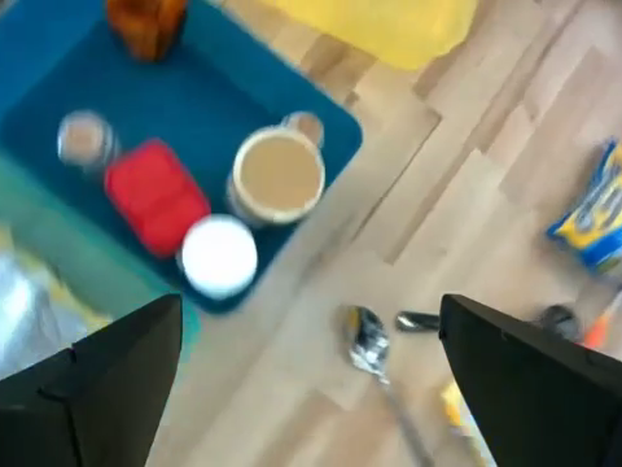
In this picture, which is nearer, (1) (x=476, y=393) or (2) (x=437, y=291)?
(1) (x=476, y=393)

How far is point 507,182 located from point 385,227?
5.67 inches

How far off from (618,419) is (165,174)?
25.7cm

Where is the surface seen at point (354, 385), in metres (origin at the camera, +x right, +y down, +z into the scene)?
(0.038, 0.135, 0.374)

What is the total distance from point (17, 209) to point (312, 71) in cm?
28.4

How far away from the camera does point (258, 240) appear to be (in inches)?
11.95

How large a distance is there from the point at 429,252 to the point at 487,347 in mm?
329

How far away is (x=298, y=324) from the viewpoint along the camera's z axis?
0.367 m

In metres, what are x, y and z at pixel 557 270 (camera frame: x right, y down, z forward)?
(0.250, 0.038, 0.446)

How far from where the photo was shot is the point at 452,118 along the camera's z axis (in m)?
0.435

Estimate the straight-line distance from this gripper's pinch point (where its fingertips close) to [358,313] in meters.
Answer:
0.257

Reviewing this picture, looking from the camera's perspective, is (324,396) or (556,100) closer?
(324,396)

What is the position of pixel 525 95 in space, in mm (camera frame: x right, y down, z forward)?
(226, -146, 463)

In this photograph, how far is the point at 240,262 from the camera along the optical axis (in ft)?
0.821

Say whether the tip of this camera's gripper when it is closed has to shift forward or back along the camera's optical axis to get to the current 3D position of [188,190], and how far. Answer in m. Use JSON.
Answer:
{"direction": "forward", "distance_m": 0.162}

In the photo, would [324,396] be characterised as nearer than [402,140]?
Yes

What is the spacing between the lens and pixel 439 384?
0.396 meters

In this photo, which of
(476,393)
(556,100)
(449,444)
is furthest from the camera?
(556,100)

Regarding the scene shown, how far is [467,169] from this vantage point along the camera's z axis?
1.418ft

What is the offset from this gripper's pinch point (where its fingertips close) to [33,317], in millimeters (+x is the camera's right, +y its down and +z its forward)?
(-186, 35, 153)

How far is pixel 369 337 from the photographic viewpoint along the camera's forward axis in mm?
361

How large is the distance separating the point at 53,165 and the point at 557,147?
0.493 metres

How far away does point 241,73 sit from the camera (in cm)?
35.9

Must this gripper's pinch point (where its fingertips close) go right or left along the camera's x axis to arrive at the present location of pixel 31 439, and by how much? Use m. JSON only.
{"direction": "left", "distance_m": 0.035}

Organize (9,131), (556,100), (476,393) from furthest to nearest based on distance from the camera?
(556,100) > (9,131) > (476,393)

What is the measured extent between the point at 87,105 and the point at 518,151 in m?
0.418

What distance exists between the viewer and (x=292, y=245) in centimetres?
37.4
